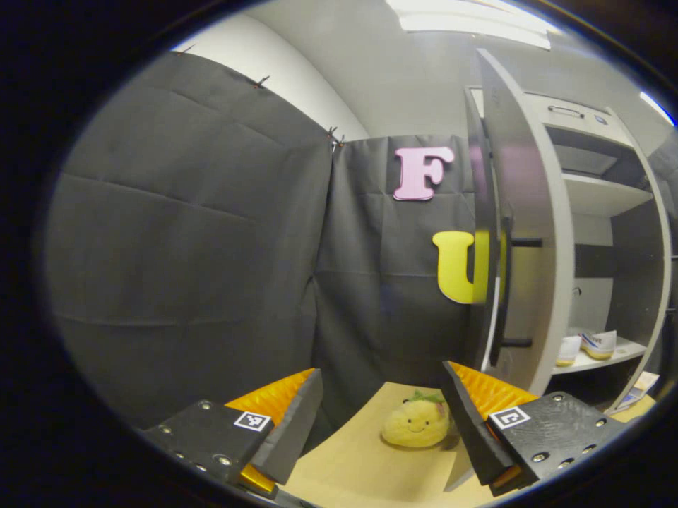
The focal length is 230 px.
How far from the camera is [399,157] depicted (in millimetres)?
1118

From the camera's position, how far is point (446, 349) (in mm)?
789

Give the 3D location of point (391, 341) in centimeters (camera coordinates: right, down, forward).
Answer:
(22.1, 44.3, 90.6)

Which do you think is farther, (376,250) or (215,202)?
(376,250)

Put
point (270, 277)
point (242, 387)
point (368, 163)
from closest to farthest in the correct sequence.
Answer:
1. point (242, 387)
2. point (270, 277)
3. point (368, 163)

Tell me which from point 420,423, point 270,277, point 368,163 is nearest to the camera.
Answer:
point 420,423

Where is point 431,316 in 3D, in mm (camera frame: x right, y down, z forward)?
(387, 306, 858)

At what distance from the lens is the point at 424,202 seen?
99.8 cm

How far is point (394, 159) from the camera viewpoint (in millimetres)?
1133

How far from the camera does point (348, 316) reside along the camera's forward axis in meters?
1.008

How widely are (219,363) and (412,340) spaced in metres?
0.776

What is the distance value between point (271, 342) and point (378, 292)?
1.743 ft

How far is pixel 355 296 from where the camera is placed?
3.350ft

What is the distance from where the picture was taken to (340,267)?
108.8cm

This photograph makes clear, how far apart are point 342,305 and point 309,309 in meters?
0.158

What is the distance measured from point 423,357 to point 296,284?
67.0 cm

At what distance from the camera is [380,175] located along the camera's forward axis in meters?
1.144

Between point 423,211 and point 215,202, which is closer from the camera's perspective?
point 215,202

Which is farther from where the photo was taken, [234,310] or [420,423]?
[234,310]

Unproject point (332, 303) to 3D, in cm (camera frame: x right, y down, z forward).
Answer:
(-3.3, 26.6, 104.9)

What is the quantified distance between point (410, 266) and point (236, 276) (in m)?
0.716

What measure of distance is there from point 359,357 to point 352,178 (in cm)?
107.2

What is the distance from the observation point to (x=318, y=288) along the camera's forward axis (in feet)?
3.612
